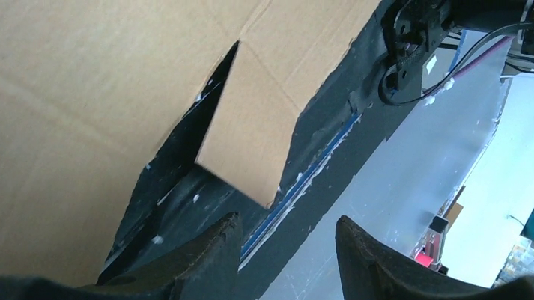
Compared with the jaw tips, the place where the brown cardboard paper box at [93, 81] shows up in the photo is higher.
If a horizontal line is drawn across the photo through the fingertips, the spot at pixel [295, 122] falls above it.
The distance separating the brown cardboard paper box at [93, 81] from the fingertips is 3.6 in.
